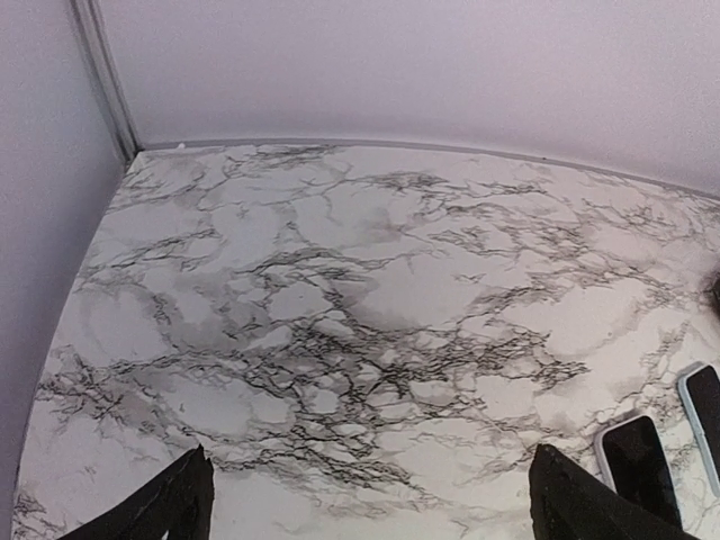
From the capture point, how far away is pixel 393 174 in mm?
459

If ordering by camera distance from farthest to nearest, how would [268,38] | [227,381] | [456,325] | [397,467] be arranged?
[268,38]
[456,325]
[227,381]
[397,467]

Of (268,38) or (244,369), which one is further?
(268,38)

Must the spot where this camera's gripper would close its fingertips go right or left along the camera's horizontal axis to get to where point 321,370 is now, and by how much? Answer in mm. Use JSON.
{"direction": "left", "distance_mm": 40}

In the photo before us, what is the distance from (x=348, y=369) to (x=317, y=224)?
6.54 inches

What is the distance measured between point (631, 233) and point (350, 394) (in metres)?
0.438

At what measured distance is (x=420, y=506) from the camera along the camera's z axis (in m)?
0.251

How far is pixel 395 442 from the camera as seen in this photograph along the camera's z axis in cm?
28.0

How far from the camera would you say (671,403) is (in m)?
0.302

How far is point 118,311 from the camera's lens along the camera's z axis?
1.064 feet

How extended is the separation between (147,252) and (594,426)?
485 mm

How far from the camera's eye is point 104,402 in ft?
0.892

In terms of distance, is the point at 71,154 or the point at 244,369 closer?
the point at 244,369

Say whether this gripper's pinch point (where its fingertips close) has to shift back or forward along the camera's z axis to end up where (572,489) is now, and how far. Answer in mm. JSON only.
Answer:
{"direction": "back", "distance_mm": 24}

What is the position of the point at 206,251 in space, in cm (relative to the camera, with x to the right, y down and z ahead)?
(-16.8, -2.7, 37.4)

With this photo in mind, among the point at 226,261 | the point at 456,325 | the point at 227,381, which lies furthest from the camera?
the point at 226,261

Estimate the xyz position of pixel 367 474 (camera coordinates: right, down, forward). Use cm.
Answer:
(0.0, 15.0, 26.4)

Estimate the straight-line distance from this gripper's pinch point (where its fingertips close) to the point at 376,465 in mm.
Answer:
198

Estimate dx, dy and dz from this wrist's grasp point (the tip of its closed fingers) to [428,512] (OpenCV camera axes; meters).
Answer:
(0.045, 0.125, 0.156)

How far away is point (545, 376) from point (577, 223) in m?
0.230

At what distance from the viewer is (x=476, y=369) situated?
0.320 m

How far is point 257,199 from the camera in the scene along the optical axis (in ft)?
1.378

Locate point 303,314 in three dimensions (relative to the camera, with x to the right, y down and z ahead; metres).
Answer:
(-0.058, 0.033, 0.340)

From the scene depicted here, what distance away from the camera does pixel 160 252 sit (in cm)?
36.9

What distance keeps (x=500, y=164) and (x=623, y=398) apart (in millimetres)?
341

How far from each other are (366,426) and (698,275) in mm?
518

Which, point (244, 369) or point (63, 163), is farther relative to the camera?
point (63, 163)
